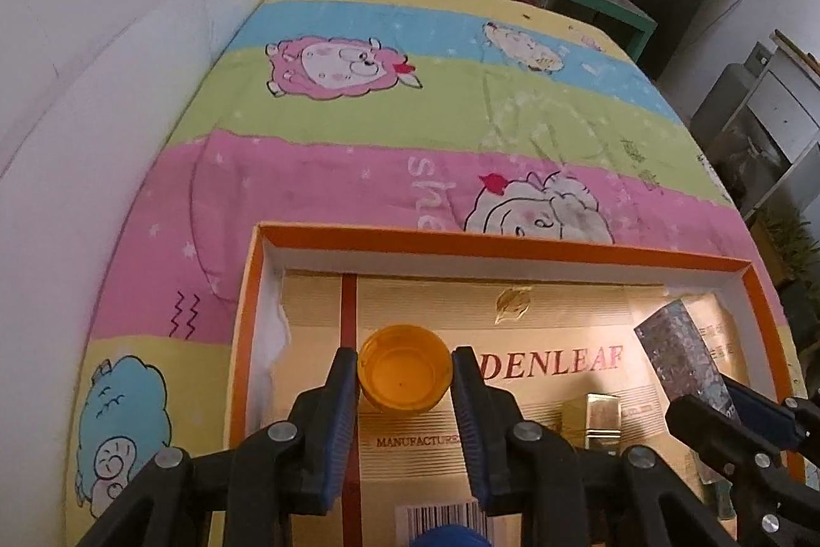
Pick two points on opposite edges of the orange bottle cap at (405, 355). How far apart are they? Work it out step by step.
Physical size ≈ 3.0 cm
Opposite edges: (405, 323), (405, 413)
Size in the image = 413 - 323 = 90 px
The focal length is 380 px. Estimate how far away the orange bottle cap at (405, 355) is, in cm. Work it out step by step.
Depth = focal length · physical size / size in the image = 380 · 3.0 / 90 = 12.7 cm
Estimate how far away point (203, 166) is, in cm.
19.1
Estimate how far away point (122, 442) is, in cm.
10.9
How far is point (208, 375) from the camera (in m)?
0.133
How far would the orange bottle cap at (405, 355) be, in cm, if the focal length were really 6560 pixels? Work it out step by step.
Depth = focal length · physical size / size in the image = 6560 · 3.0 / 90 = 218.7 cm
